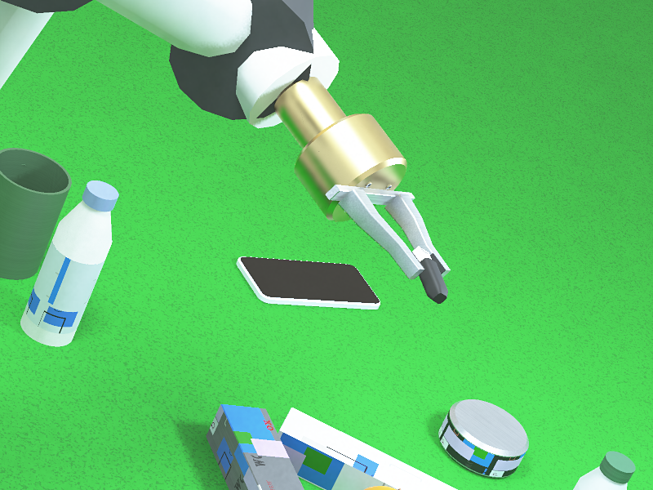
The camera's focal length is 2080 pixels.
The plug seen at (431, 277) nearer to the lens than the mug seen at (28, 209)? Yes or no?
Yes.

Is the bottle seen at (71, 268) more distant from the camera than 1 m? Yes or no?
Yes.

Depth estimate for the can seen at (483, 438), please. (in metres) Number only.
2.01

Where along the depth axis is the point at (579, 147), counting from the camera (metres)? Number only.
2.79

How much is the distance from the point at (173, 420) to the bottle seen at (71, 268) (metres)? Number only.
0.17

